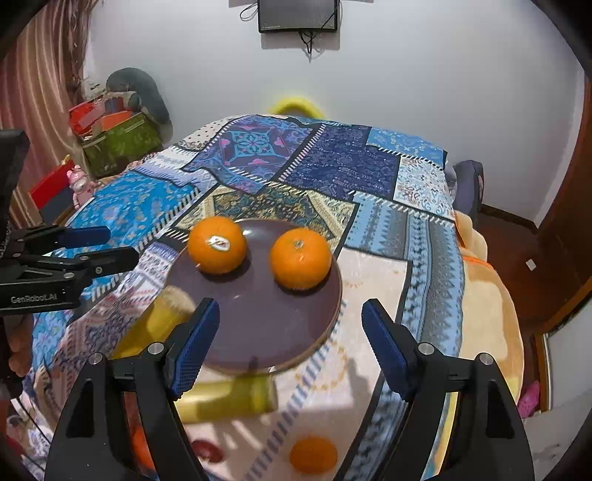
Q1. Which is farther out, the point at (444, 133) or the point at (211, 401)?
A1. The point at (444, 133)

Q2. Give the depth of the point at (414, 143) relative to the camera. [cm] Roughly is fine. Spell it out.
A2. Forty-three centimetres

Q3. Quick one: the point at (278, 123) or the point at (311, 174), which is farther out from the camera?
A3. The point at (278, 123)

Q4. Which is further into the scene, the point at (279, 286) or the point at (266, 191)?
A4. The point at (266, 191)

Q5. How far is it from the point at (311, 174) over to the point at (278, 123)? [cm] Roughly is fine. Spell it out.
A5. Twenty-one centimetres

